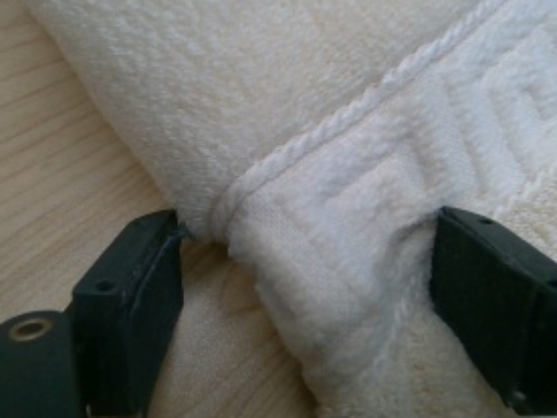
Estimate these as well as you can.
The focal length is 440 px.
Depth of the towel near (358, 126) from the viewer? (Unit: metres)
about 0.099 m
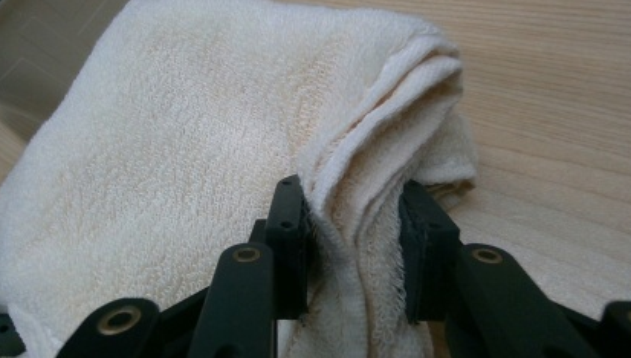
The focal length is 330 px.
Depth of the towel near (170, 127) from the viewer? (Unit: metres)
about 0.129 m
